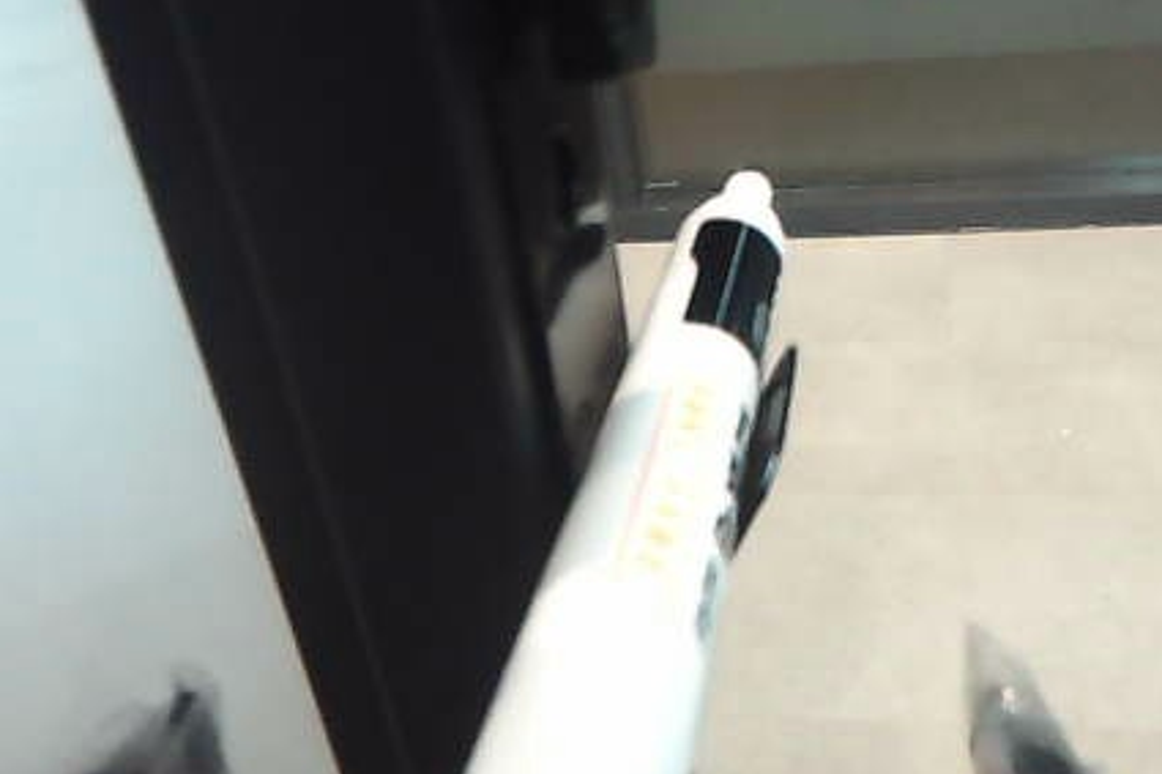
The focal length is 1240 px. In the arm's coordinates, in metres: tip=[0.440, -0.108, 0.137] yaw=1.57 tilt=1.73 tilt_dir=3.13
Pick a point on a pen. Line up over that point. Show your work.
Pen: at (654, 592)
Going straight down, the gripper lands at: (594, 712)
Offset right in the picture ≈ 0.005 m
Offset up in the picture ≈ 0.004 m
Picture right, in the arm's axes = (cos(yaw), sin(yaw)) = (cos(1.57), sin(1.57)) = (0.001, 1.000)
Picture up, in the arm's axes = (-sin(yaw), cos(yaw)) = (-1.000, 0.001)
Move = offset right * picture right + offset up * picture up = 0.005 * (0.001, 1.000) + 0.004 * (-1.000, 0.001) = (-0.004, 0.005) m
Target = tip + move = (0.440, -0.108) + (-0.004, 0.005) = (0.436, -0.103) m
Distance to move = sqrt((-0.004)^2 + 0.005^2) = 0.006 m
Lined up before moving (within 0.02 m)? 0.006 < 0.02, so yes
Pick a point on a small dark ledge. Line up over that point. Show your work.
Small dark ledge: at (769, 433)
Going straight down, the gripper lands at: (594, 712)
Offset right in the picture ≈ 0.014 m
Offset up in the picture ≈ 0.033 m
Picture right, in the arm's axes = (cos(yaw), sin(yaw)) = (cos(1.57), sin(1.57)) = (0.001, 1.000)
Picture up, in the arm's axes = (-sin(yaw), cos(yaw)) = (-1.000, 0.001)
Move = offset right * picture right + offset up * picture up = 0.014 * (0.001, 1.000) + 0.033 * (-1.000, 0.001) = (-0.033, 0.014) m
Target = tip + move = (0.440, -0.108) + (-0.033, 0.014) = (0.407, -0.094) m
Distance to move = sqrt((-0.033)^2 + 0.014^2) = 0.036 m
Lined up before moving (within 0.02 m)? 0.036 >= 0.02, so no
